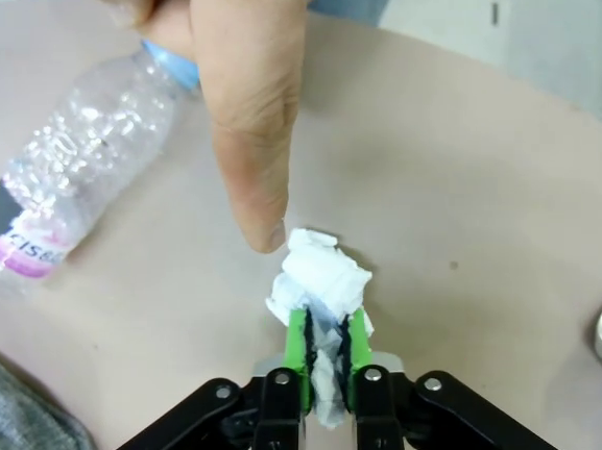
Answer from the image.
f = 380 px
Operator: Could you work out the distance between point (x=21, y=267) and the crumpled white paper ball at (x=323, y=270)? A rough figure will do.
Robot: 0.15 metres
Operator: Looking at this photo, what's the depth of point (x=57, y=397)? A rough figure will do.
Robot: Its depth is about 0.20 metres.
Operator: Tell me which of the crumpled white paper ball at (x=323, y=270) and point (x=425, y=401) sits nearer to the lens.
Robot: Point (x=425, y=401) is closer.
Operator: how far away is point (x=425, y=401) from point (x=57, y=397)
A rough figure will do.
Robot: That's roughly 0.23 metres.
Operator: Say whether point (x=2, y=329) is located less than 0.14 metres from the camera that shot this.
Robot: no
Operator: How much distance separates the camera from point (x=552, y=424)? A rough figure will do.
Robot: I'd estimate 0.15 metres.
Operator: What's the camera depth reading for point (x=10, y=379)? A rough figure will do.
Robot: I'd estimate 0.19 metres.
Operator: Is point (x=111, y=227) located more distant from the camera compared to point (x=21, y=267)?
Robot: yes
